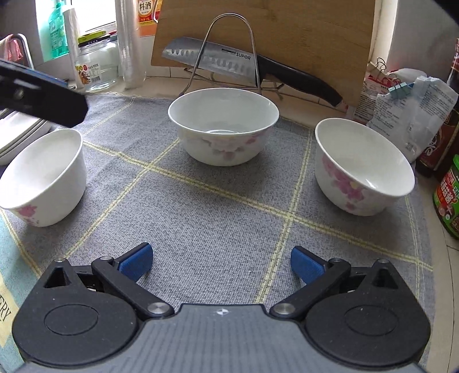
- the white bowl @ 223,126 width across (cm): 8.2
